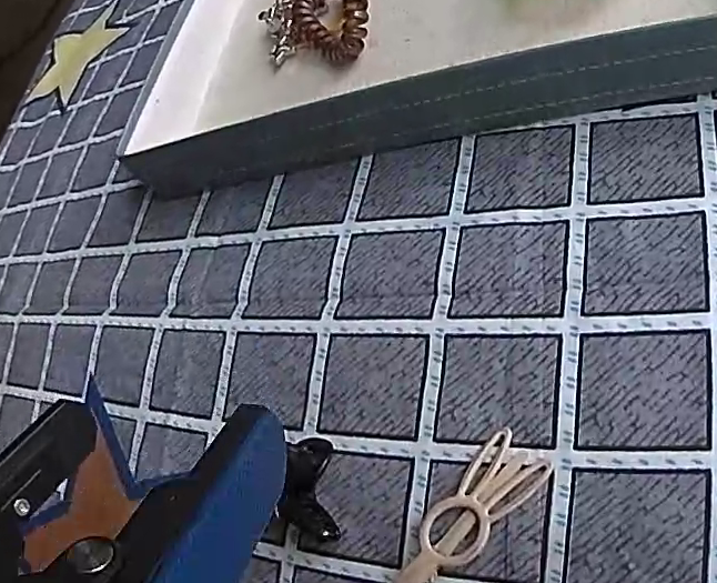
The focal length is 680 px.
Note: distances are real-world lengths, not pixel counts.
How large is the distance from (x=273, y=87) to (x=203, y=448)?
16.9 cm

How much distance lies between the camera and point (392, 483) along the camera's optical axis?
202mm

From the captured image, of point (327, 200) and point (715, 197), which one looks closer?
point (715, 197)

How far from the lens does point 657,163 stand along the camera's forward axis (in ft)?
0.657

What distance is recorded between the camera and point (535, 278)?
20.6cm

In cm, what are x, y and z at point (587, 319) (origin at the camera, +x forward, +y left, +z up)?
(19.0, -6.6, -0.9)

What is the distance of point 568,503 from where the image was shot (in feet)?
0.566

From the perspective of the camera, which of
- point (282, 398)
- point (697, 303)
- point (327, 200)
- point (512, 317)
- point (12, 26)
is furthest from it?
point (12, 26)

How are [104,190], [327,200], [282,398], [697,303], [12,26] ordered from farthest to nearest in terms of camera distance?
[12,26] > [104,190] > [327,200] > [282,398] > [697,303]

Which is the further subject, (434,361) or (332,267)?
(332,267)

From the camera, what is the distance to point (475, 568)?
0.179m

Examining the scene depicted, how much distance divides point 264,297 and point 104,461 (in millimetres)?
103

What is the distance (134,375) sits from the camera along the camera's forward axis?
0.281 meters

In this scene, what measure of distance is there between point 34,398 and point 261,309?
15.1 cm

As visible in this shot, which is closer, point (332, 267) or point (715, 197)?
point (715, 197)

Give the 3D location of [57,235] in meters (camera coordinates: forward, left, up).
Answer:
(0.369, 0.177, 0.028)

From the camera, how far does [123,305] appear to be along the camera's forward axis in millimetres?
307

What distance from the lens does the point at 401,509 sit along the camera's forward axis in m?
0.197

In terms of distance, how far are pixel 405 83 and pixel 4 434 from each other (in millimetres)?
270

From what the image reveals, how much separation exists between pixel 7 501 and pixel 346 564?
0.334 ft

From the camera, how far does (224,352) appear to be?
0.849ft

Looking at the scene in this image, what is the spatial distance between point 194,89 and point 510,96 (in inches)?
7.44

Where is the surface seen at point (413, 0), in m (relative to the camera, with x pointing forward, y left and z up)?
(0.291, -0.021, 0.132)
